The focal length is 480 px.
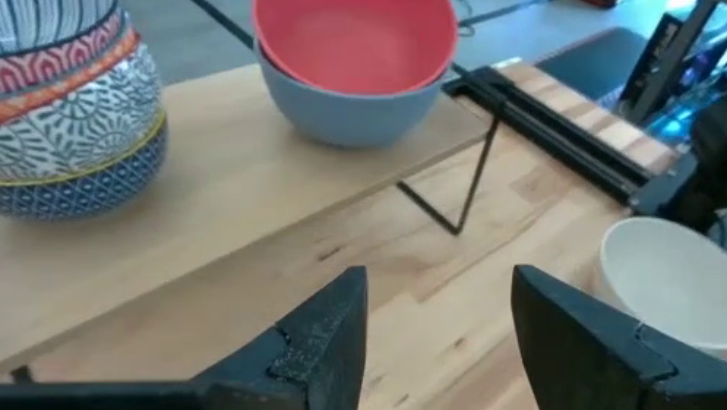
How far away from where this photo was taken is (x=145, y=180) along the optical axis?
31.0cm

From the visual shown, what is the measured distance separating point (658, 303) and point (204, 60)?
2513 millimetres

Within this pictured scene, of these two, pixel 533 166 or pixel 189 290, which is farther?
pixel 533 166

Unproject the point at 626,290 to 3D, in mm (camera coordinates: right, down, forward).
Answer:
(291, 95, 501)

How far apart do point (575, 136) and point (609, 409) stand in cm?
70.8

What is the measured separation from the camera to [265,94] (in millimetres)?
450

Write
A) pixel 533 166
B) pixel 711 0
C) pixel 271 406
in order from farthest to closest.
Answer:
pixel 711 0, pixel 533 166, pixel 271 406

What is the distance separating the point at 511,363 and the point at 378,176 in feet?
0.737

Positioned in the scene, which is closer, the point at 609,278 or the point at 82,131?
the point at 82,131

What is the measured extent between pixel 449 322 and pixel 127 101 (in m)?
0.342

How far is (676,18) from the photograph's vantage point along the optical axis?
7.859ft

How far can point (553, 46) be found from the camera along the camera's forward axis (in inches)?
121.65

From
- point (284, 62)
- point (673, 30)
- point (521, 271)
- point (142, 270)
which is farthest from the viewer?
point (673, 30)

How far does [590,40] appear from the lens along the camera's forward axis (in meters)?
3.235

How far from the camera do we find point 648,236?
1.604ft

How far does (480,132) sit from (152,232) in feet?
0.944

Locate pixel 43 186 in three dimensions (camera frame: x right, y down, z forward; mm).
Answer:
(-170, -10, 263)

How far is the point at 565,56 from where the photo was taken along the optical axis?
3.002 meters

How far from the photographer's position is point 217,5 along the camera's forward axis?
9.995ft

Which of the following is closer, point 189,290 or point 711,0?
point 189,290

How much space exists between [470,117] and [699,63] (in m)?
2.824

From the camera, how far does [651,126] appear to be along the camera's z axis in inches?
84.97

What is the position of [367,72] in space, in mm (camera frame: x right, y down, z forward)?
(4, -110, 393)
